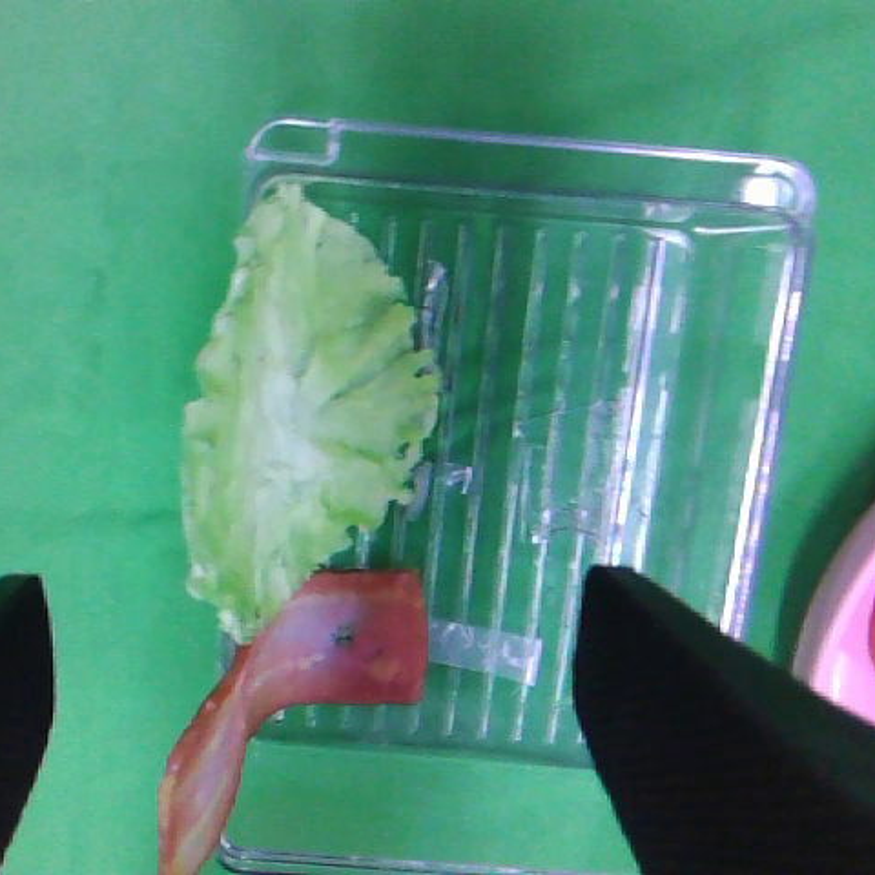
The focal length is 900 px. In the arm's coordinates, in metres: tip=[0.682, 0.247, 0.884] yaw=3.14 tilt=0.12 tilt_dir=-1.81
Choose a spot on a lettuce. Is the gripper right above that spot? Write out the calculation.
Lettuce: pixel (312, 414)
Where the gripper would land: (290, 402)
Error right in the picture ≈ 0.006 m
Error up in the picture ≈ -0.005 m
Picture right, in the arm's axes = (cos(yaw), sin(yaw)) = (cos(3.14), sin(3.14)) = (-1.000, 0.002)
Picture up, in the arm's axes = (-sin(yaw), cos(yaw)) = (-0.002, -1.000)
Move = error right × picture right + error up × picture up = 0.006 × (-1.000, 0.002) + (-0.005) × (-0.002, -1.000) = (-0.006, 0.005) m
New position = tip + move = (0.682, 0.247) + (-0.006, 0.005) = (0.676, 0.252) m
Distance to move = √((-0.006)² + 0.005²) = 0.008 m
Lined up (within 0.02 m)? 0.008 < 0.02, so yes
